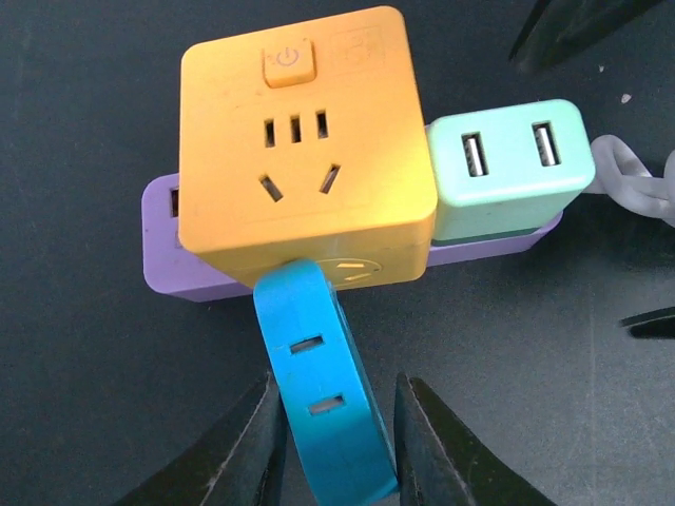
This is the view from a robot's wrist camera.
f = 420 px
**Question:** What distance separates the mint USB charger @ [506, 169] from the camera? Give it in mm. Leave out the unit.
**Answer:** 101

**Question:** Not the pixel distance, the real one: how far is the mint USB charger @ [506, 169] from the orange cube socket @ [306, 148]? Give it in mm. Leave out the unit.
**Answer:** 49

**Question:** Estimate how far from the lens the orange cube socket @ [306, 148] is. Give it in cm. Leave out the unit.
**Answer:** 9.8

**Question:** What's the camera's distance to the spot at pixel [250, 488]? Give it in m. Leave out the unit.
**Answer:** 0.079

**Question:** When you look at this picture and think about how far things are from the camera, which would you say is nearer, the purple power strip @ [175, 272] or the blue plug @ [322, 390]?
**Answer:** blue plug

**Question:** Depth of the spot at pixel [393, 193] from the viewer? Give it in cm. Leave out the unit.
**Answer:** 9.2

